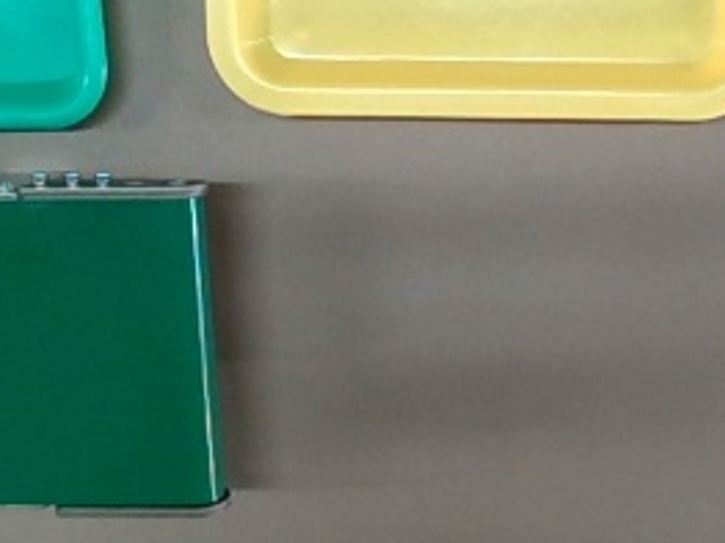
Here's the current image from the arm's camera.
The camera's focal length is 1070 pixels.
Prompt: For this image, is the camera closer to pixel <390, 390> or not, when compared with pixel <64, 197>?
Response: No

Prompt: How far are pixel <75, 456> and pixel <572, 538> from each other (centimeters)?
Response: 26.5 centimetres

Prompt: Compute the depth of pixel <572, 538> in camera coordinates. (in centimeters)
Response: 57.7 centimetres

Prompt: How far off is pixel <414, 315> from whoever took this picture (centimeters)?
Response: 55.6 centimetres

